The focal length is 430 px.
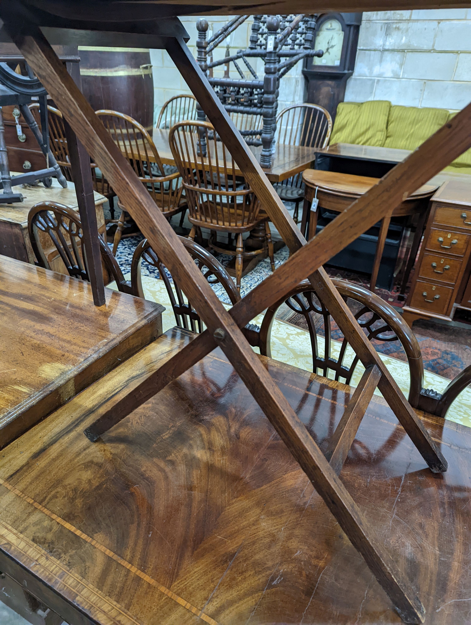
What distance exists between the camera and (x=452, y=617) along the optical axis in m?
0.60

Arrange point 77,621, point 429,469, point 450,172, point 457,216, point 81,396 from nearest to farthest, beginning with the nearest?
1. point 77,621
2. point 429,469
3. point 81,396
4. point 457,216
5. point 450,172

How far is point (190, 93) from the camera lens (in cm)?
489

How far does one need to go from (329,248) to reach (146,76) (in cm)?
341

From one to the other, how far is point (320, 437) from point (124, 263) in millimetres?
2325

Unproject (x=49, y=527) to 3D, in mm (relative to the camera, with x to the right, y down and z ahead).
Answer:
(-294, 341, 687)

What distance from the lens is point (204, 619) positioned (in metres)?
0.58

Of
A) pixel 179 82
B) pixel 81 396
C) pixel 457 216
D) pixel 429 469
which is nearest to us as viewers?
pixel 429 469

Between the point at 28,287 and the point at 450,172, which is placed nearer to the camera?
the point at 28,287

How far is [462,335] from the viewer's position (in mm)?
2289

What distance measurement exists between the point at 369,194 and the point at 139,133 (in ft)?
10.7

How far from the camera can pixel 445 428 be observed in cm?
88

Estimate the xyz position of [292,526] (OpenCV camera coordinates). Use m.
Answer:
(0.09, 0.35, 0.71)

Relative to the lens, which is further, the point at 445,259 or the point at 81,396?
the point at 445,259

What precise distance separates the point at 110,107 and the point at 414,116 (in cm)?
247

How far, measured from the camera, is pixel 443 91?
3688 millimetres

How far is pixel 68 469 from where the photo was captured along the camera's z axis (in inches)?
30.9

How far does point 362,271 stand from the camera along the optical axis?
2.84 m

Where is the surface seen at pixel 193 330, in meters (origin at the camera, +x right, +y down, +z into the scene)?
(-0.11, 0.05, 1.20)

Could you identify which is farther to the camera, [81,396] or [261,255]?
[261,255]

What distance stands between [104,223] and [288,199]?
1.32 metres

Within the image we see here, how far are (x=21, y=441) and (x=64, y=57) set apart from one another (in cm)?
83

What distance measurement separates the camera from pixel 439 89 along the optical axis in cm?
370
